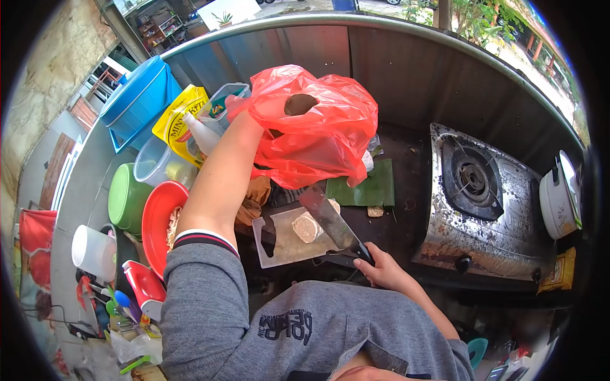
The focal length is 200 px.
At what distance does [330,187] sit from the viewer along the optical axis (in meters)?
0.541

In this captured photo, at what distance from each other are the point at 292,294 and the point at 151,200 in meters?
0.621

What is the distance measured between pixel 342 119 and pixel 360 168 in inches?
3.73

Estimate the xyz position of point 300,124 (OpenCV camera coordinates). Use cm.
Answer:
(0.4, -9.1, 24.1)

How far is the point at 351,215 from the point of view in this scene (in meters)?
0.501

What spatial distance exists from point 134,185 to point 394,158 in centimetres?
94.7

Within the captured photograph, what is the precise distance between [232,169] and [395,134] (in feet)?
1.826

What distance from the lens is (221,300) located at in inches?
6.54

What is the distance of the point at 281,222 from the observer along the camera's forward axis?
532mm

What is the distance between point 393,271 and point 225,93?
685 mm

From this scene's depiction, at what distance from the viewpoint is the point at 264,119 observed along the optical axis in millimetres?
233

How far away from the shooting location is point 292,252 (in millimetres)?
495

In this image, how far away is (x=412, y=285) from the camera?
292 millimetres

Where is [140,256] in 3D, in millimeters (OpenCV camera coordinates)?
(-741, 294, 670)

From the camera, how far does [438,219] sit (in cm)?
33.3

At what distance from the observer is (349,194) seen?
0.520 m

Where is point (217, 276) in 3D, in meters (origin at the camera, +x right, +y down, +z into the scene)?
(-0.084, 0.087, 0.182)

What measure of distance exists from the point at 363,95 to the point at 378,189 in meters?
0.260
